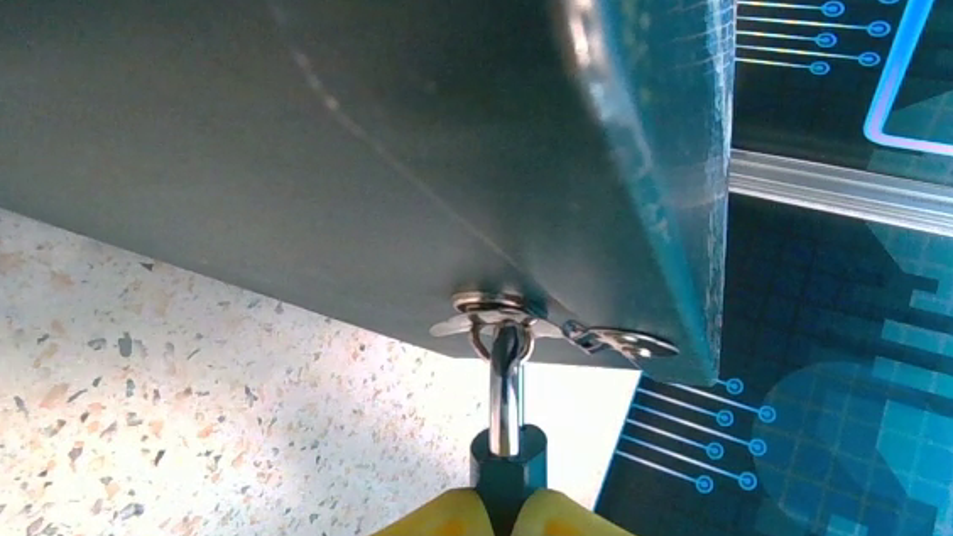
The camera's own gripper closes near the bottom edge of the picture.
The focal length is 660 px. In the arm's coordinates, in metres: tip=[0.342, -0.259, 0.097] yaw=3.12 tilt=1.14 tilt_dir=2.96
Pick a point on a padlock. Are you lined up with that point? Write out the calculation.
Padlock: pixel (507, 465)
Spot straight below the gripper: (101, 361)
Offset right in the image ≈ 0.004 m
Offset up in the image ≈ 0.011 m, after correcting for the viewing angle (in raw pixels, the point is below the landing spot)
Image right, in the arm's axes = (cos(yaw), sin(yaw)) = (cos(3.12), sin(3.12)) = (-1.000, 0.022)
Image up, in the arm's axes = (-sin(yaw), cos(yaw)) = (-0.022, -1.000)
Move = offset right × image right + offset up × image up = 0.004 × (-1.000, 0.022) + 0.011 × (-0.022, -1.000) = (-0.004, -0.011) m
New position = tip + move = (0.342, -0.259) + (-0.004, -0.011) = (0.338, -0.270) m
Distance to move = √((-0.004)² + (-0.011)²) = 0.012 m
Lined up (within 0.02 m)? 0.012 < 0.02, so yes
